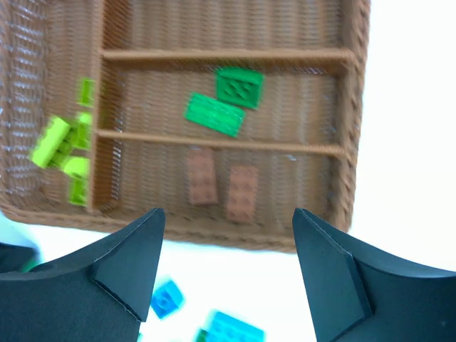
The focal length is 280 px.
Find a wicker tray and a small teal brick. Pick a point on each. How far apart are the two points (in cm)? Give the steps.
Wicker tray: pixel (149, 53), depth ≈ 28.5 cm
Small teal brick: pixel (224, 117), depth ≈ 31.9 cm
Offset in the image plane ≈ 9.6 cm
Depth offset = 31.9 - 28.5 = 3.4 cm
Distance = √(offset in the image plane² + depth offset²) = √(9.6² + 3.4²) = 10.2 cm
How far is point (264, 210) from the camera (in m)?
0.324
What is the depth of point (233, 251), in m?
0.338
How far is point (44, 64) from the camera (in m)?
0.355
